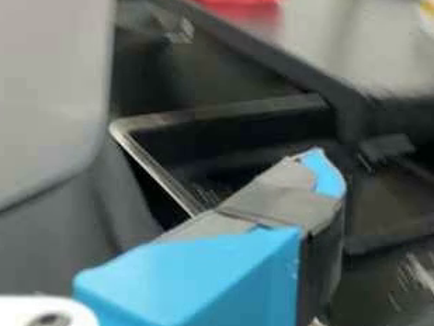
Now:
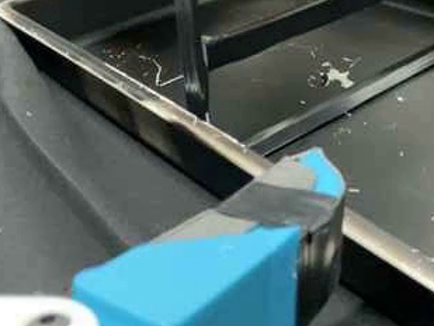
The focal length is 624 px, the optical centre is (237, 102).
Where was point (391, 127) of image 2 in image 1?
out of view
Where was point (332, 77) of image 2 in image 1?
[420, 278]
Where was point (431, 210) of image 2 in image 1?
out of view
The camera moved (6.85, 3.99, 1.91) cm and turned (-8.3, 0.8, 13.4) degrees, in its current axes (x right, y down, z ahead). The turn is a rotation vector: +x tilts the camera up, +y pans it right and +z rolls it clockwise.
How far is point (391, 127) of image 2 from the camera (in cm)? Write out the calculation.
Same point in image 1: out of view, so can't triangulate
Depth by eye ≈ 34.1 cm
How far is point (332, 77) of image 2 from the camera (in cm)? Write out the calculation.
Same point in image 1: (420, 278)
Lens distortion: small
Without the rotation = (420, 278) rotated by (8.3, -0.8, -13.4) degrees = (431, 140)
Disparity in x = 431 - 332 = 99 px
Pixels from centre = 431 - 237 = 194 px
Depth = (focal length * move right - pixels from centre * move ahead) / disparity = (624 * 6.85 - 194 * 1.91) / 99 = (4274.4 - 370.54) / 99 = 3903.86 / 99 = 39.4 cm
